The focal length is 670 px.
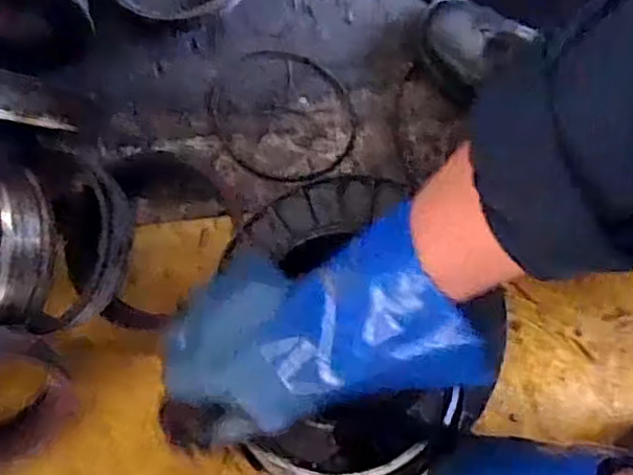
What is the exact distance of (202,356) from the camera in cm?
42.7

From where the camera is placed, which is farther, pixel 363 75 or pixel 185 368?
pixel 363 75

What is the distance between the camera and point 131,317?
2.160ft

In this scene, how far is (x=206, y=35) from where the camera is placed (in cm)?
73.3

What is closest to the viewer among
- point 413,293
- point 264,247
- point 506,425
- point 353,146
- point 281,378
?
point 413,293

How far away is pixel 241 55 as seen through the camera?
2.394 ft

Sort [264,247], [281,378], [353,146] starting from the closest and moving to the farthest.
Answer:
[281,378], [264,247], [353,146]

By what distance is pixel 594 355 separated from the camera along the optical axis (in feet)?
2.153

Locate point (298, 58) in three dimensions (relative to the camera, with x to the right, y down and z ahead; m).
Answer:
(-0.019, -0.198, 0.722)

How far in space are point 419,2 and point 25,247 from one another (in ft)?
1.558

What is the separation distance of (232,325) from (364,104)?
0.360m

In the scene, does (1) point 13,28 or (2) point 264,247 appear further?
(1) point 13,28

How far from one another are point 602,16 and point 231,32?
1.741 ft

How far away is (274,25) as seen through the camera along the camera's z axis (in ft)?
2.404

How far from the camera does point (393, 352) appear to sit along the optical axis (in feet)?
1.216

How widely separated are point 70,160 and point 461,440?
1.455 feet

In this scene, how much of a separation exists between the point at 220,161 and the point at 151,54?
145mm

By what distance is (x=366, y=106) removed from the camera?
27.90 inches

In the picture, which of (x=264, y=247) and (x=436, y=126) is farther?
(x=436, y=126)

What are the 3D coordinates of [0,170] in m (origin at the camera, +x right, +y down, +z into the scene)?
(-0.285, -0.062, 0.616)

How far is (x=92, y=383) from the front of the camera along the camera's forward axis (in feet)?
2.205

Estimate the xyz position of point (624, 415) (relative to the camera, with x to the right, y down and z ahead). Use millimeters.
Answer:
(293, 169, 630)

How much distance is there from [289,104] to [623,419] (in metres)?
0.460
